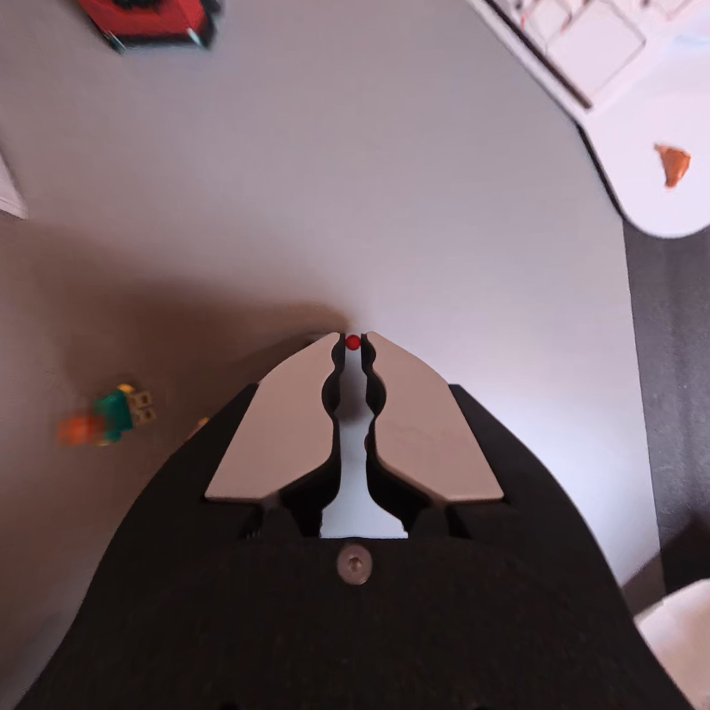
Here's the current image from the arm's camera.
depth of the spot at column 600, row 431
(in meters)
Roughly 0.160 m from the viewpoint.
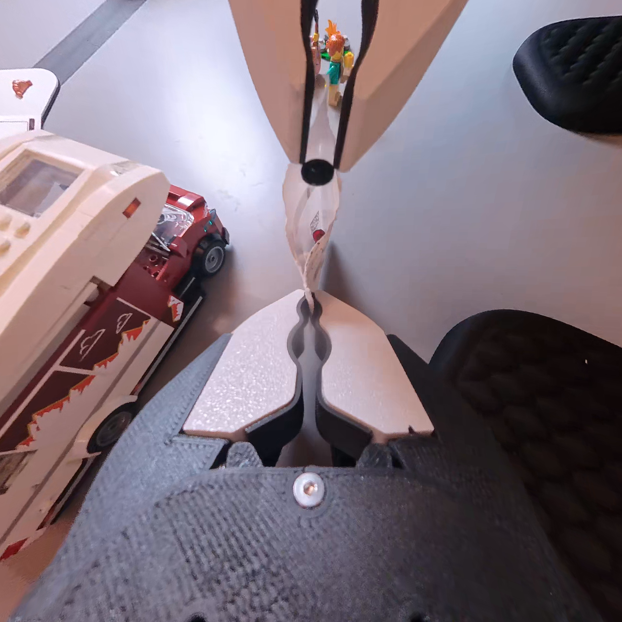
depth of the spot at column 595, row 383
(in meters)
Roughly 0.127 m from the viewpoint.
